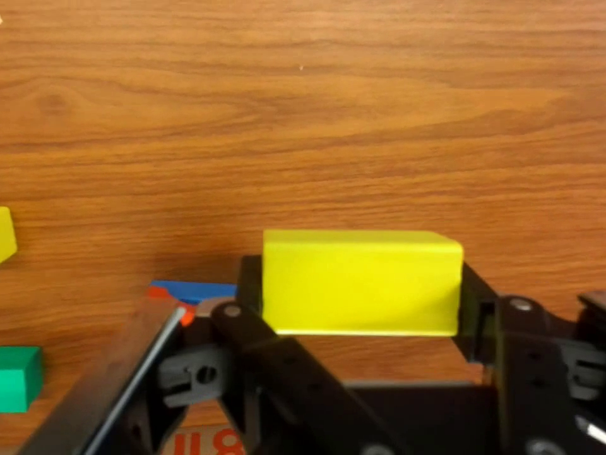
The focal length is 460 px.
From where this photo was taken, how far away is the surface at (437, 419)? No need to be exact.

about 9 centimeters

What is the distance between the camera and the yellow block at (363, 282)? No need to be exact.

about 15 centimeters

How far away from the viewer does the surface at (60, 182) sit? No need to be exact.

about 26 centimeters

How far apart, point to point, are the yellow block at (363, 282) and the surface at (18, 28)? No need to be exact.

about 23 centimeters

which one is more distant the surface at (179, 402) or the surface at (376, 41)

the surface at (376, 41)

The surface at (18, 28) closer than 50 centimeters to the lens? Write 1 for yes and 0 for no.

1

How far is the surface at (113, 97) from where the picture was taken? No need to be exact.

about 26 centimeters

